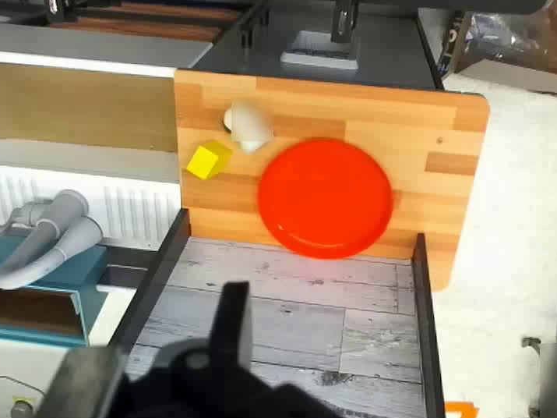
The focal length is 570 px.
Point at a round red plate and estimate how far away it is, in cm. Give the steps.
Position in the image: (326, 198)
Edge pixels: (256, 198), (394, 198)
Span in the image = 394 − 256 = 138 px
True span ≈ 18.5 cm
Distance = focal length × true span / span in the image = 570 × 18.5 / 138 = 76.4 cm
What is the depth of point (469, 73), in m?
1.001
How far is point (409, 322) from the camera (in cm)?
69.3
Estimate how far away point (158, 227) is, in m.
0.828
